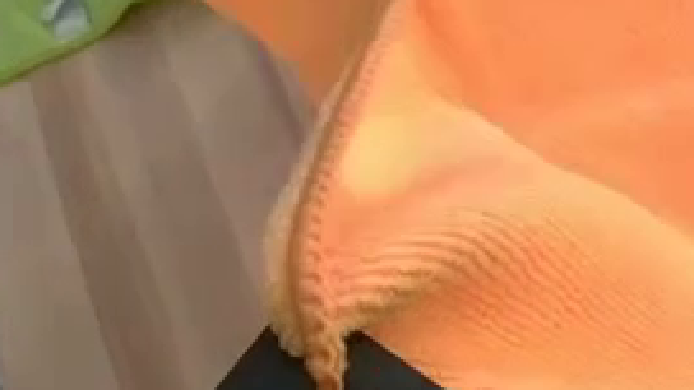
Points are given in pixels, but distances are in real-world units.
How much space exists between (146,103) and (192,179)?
48 millimetres

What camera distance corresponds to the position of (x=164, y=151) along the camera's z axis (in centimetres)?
37.8

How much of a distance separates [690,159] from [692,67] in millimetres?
34

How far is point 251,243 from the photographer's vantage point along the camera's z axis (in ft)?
1.162

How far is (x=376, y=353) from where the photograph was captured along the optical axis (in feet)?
0.306

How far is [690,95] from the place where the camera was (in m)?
0.291

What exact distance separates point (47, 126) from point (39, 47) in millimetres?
42

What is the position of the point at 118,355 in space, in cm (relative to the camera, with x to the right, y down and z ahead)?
(-10.3, 7.2, 36.3)

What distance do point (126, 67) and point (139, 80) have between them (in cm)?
1.1

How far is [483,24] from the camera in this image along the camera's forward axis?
0.314 meters

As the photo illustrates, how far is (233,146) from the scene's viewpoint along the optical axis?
0.367 meters

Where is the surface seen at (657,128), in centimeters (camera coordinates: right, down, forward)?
(10.2, -2.2, 28.9)

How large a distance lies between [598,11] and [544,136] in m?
0.053

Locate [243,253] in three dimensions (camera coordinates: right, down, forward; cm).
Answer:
(-4.5, 2.5, 35.4)

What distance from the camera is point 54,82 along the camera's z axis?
0.409 m

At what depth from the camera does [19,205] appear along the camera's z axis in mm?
400

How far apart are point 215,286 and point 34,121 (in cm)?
13.9

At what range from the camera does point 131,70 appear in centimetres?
39.5
